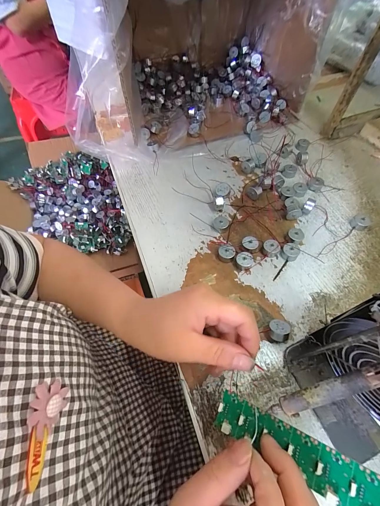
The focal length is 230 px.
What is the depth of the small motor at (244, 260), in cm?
32.0
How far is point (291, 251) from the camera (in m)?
0.318
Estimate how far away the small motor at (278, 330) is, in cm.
26.7
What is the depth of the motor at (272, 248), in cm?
33.0
